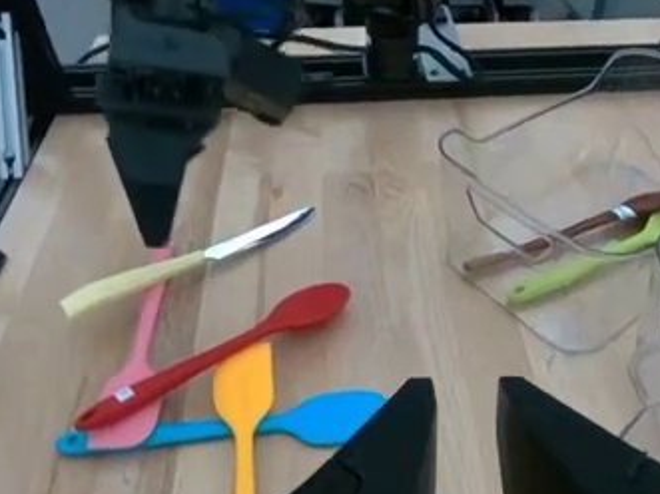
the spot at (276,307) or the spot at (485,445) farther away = the spot at (276,307)
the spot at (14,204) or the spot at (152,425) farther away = the spot at (14,204)
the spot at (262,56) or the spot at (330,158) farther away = the spot at (330,158)
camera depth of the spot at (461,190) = 58.9 cm
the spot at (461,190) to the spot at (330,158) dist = 13.4 cm
